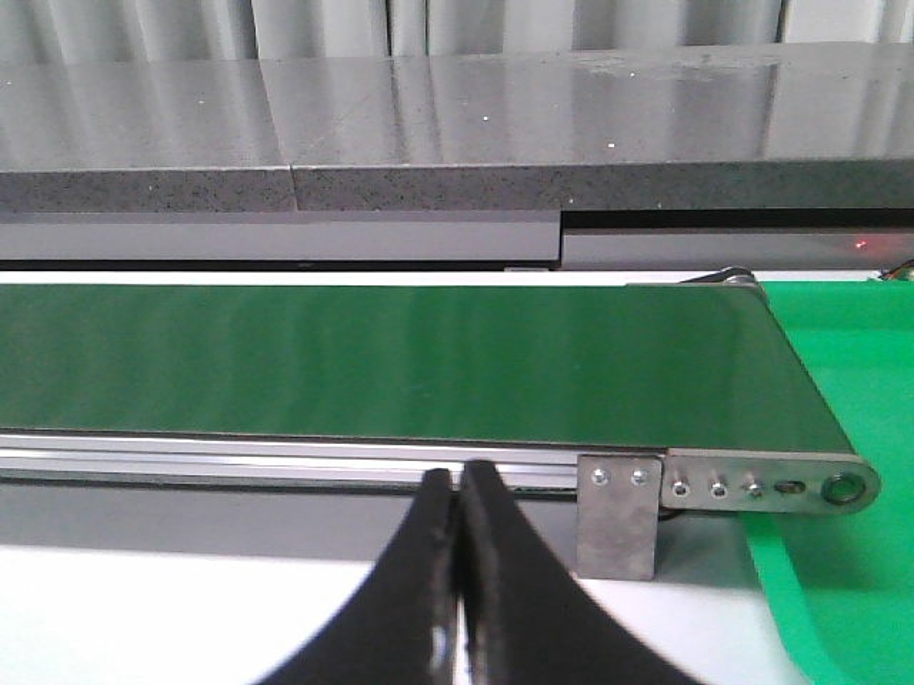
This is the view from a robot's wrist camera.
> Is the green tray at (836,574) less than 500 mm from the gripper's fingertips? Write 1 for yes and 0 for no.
1
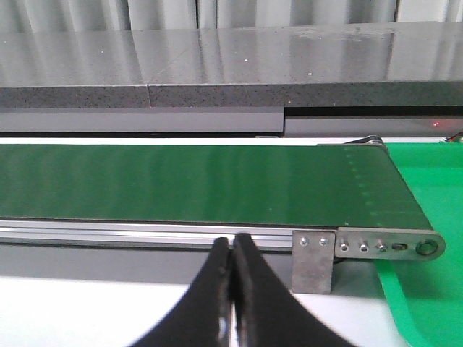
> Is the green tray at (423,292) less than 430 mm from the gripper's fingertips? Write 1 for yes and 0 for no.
1
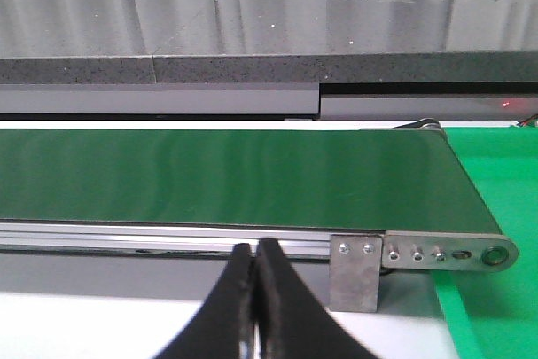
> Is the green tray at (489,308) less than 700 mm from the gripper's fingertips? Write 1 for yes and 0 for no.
1
